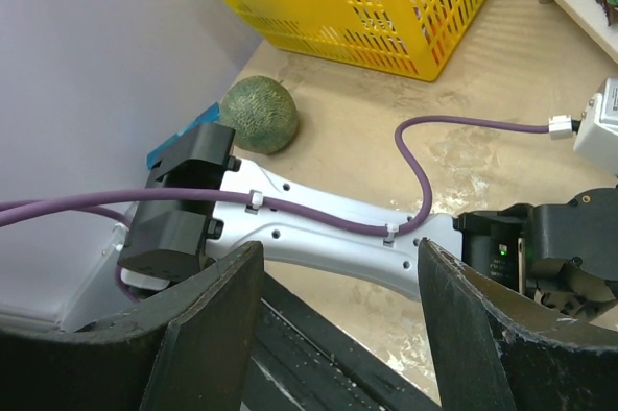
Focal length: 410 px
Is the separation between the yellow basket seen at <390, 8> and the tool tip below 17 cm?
Nope.

